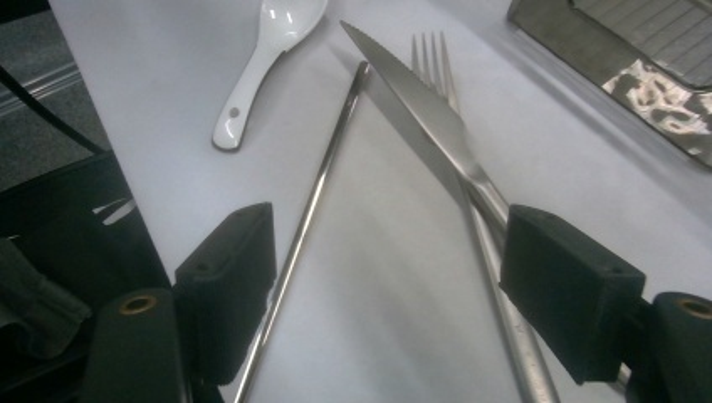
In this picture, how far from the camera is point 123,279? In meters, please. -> 0.226 meters.
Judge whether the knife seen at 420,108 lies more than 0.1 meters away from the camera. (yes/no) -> Yes.
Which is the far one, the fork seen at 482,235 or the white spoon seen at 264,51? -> The white spoon.
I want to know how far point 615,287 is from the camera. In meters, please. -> 0.065 meters.
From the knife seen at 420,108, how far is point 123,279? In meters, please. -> 0.207 meters.
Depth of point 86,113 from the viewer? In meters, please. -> 1.016 meters.
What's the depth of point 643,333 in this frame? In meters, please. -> 0.063 meters.
